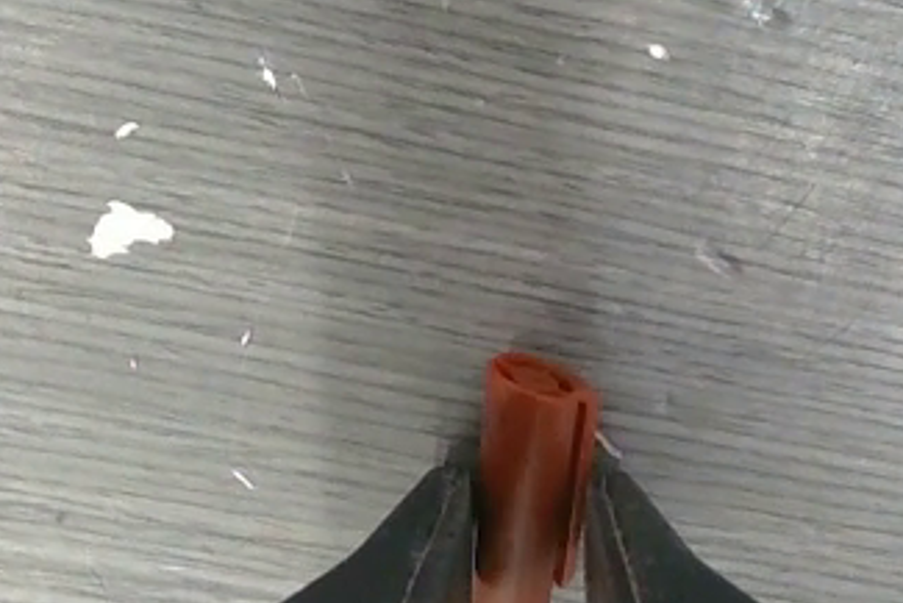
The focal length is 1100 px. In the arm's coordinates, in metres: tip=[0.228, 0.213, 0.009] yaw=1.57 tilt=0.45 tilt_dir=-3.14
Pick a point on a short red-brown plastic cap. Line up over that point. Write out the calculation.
Short red-brown plastic cap: at (534, 426)
Spot straight below the gripper: (527, 490)
Offset right in the image ≈ 0.001 m
Offset up in the image ≈ 0.014 m
Image right, in the arm's axes = (cos(yaw), sin(yaw)) = (cos(1.57), sin(1.57)) = (0.001, 1.000)
Image up, in the arm's axes = (-sin(yaw), cos(yaw)) = (-1.000, 0.001)
Move = offset right × image right + offset up × image up = 0.001 × (0.001, 1.000) + 0.014 × (-1.000, 0.001) = (-0.014, 0.001) m
Goal = tip + move = (0.228, 0.213) + (-0.014, 0.001) = (0.214, 0.214) m
Distance to move = √((-0.014)² + 0.001²) = 0.014 m
Lined up before moving (within 0.02 m)? 0.014 < 0.02, so yes
